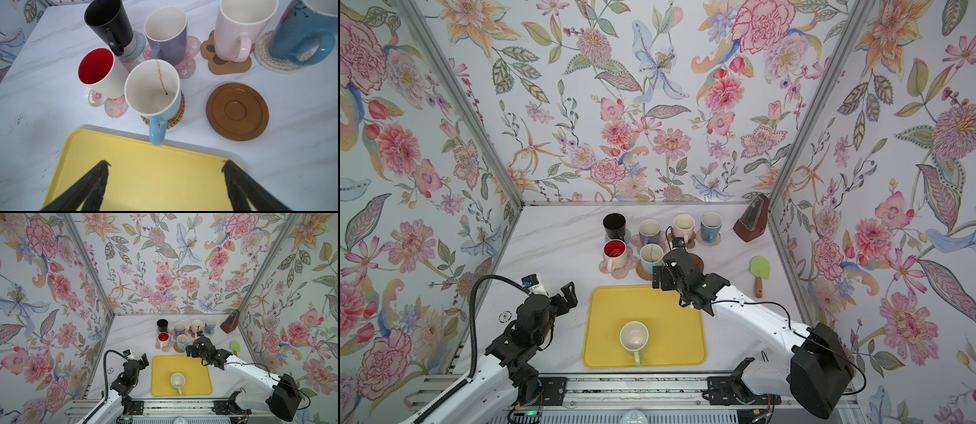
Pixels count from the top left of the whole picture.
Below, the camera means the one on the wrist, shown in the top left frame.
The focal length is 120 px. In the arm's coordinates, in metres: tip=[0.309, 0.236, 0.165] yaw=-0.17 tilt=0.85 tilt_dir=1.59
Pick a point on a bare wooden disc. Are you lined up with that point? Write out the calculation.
Bare wooden disc: at (237, 111)
Spot straight below the gripper: (178, 155)
Gap right in the image ≈ 0.121 m
Gap up in the image ≈ 0.077 m
Image right, in the arm's axes = (cos(yaw), sin(yaw)) = (cos(-0.17), sin(-0.17)) = (0.986, -0.169)
Image up, in the arm's axes = (-sin(yaw), cos(yaw)) = (0.169, 0.986)
Move = gap right × image right + gap up × image up = 0.121 × (0.986, -0.169) + 0.077 × (0.169, 0.986) = (0.132, 0.055) m
Goal = tip + move = (0.309, 0.236) + (0.132, 0.055) = (0.441, 0.291) m
Distance to move = √(0.132² + 0.055²) = 0.143 m
Lined up (within 0.02 m)? 0.143 ≥ 0.02, so no
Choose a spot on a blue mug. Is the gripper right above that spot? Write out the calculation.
Blue mug: at (292, 29)
Spot straight below the gripper: (178, 155)
Gap right in the image ≈ 0.195 m
Gap up in the image ≈ 0.177 m
Image right, in the arm's axes = (cos(yaw), sin(yaw)) = (cos(-0.17), sin(-0.17)) = (0.986, -0.169)
Image up, in the arm's axes = (-sin(yaw), cos(yaw)) = (0.169, 0.986)
Move = gap right × image right + gap up × image up = 0.195 × (0.986, -0.169) + 0.177 × (0.169, 0.986) = (0.222, 0.142) m
Goal = tip + move = (0.309, 0.236) + (0.222, 0.142) = (0.531, 0.378) m
Distance to move = √(0.222² + 0.142²) = 0.264 m
Lined up (within 0.02 m)? 0.264 ≥ 0.02, so no
